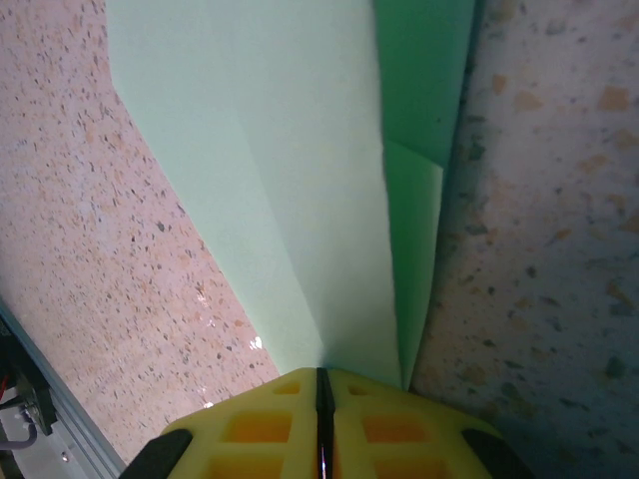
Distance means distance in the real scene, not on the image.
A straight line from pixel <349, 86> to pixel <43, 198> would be 7.6 inches long.
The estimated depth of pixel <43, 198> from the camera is 7.6 inches.
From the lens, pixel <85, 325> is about 8.3 inches away.
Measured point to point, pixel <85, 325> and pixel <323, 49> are 8.2 inches apart.
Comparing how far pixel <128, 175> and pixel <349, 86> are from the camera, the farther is pixel <128, 175>.
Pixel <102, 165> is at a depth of 5.4 inches.
